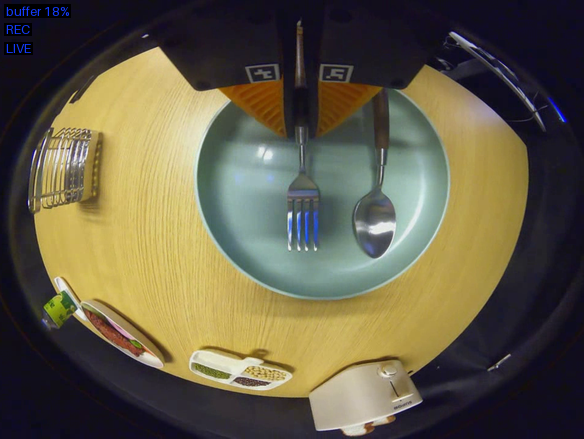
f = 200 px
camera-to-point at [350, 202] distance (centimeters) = 16.3
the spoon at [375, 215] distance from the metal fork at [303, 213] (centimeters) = 6.4
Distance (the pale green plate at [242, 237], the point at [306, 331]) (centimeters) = 16.3
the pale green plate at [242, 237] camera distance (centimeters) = 16.0
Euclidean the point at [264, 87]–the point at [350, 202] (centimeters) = 12.2
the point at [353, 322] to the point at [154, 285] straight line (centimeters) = 24.7
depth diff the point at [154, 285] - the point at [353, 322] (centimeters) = -3.2
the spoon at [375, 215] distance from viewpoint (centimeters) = 16.1
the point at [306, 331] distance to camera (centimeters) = 21.2
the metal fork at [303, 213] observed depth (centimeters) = 15.4
